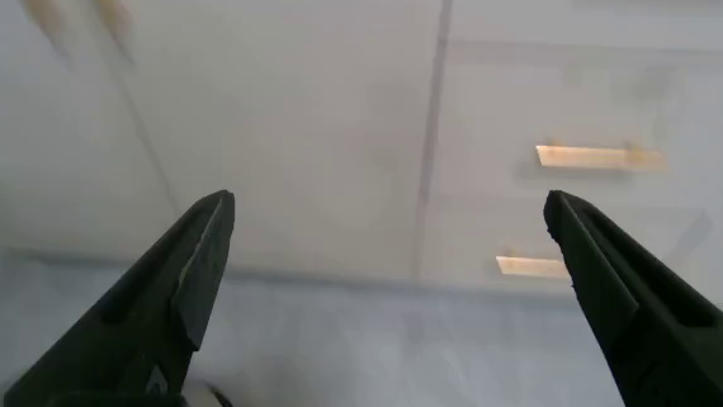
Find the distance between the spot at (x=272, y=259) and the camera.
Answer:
818 millimetres
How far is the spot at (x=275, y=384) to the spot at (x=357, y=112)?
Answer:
469 millimetres
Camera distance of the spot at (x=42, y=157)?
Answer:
661 millimetres
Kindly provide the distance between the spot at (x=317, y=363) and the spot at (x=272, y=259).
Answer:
224 millimetres
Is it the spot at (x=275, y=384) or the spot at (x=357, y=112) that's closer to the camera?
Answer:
The spot at (x=357, y=112)
